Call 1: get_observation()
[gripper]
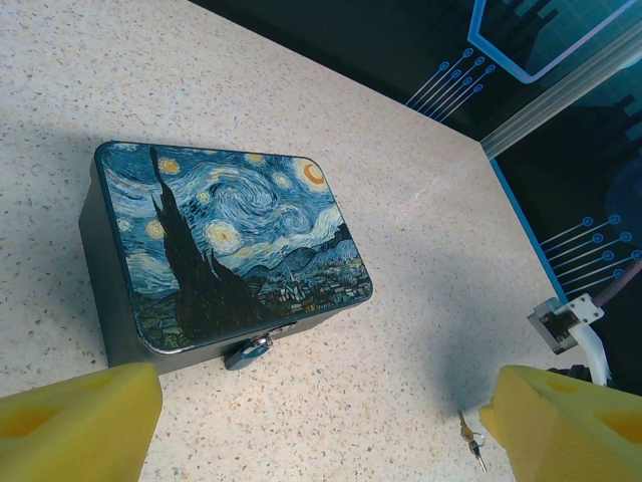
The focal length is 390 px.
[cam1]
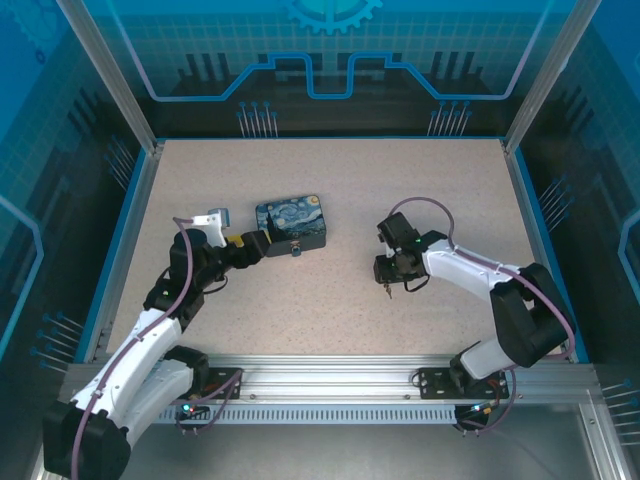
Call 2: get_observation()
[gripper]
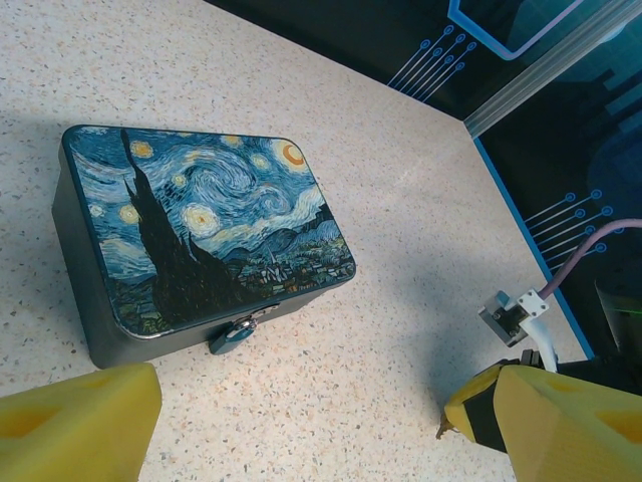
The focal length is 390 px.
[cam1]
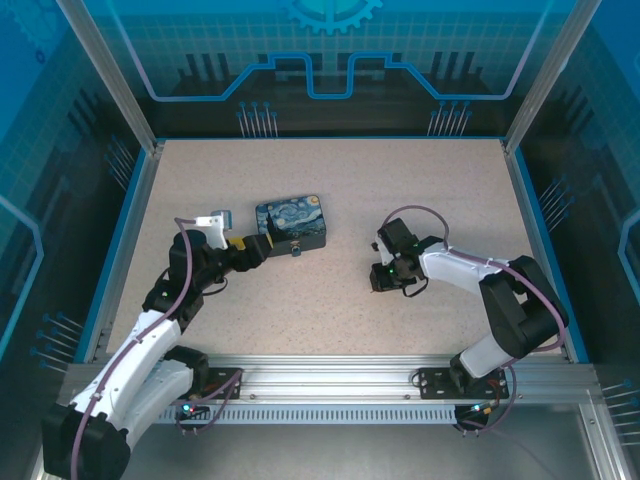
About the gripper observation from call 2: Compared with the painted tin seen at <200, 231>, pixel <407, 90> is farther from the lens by fifty-four centimetres.
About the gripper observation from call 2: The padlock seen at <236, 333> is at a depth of twenty-six centimetres.
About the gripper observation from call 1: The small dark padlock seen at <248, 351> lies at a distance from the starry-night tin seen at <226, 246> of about eight centimetres.
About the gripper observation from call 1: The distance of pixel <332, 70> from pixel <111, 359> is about fifty-three centimetres.
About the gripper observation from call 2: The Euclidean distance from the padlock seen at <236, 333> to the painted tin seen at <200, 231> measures eight centimetres.
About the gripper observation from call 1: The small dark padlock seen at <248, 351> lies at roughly twenty-six centimetres from the camera.
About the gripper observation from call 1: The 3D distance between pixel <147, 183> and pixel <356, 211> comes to twenty-eight centimetres.
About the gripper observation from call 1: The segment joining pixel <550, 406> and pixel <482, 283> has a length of fifty-three centimetres.
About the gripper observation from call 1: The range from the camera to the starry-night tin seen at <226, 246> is twenty-four centimetres.
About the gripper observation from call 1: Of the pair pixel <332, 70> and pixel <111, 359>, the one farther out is pixel <332, 70>.
